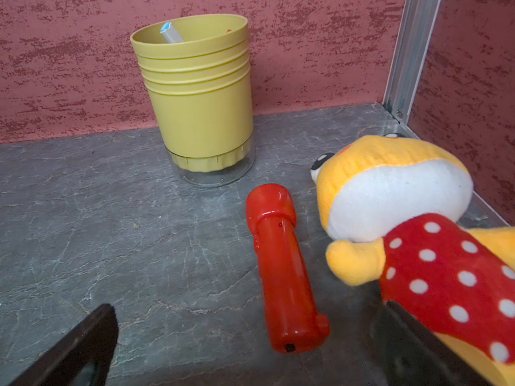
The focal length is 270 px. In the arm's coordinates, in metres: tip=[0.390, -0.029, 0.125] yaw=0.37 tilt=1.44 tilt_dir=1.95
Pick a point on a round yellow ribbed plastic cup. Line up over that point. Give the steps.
Round yellow ribbed plastic cup: pixel (200, 100)
Going straight down, the gripper lands: below the image
Error right in the image ≈ -0.041 m
Error up in the image ≈ 0.192 m
Image right, in the arm's axes = (cos(yaw), sin(yaw)) = (cos(0.37), sin(0.37)) = (0.932, 0.362)
Image up, in the arm's axes = (-sin(yaw), cos(yaw)) = (-0.362, 0.932)
Move = error right · image right + error up · image up = -0.041 · (0.932, 0.362) + 0.192 · (-0.362, 0.932) = (-0.108, 0.164) m
Goal = tip + move = (0.390, -0.029) + (-0.108, 0.164) = (0.282, 0.135) m
Length of the move = √((-0.108)² + 0.164²) = 0.196 m
Lined up before the move (within 0.02 m)? 0.196 ≥ 0.02, so no
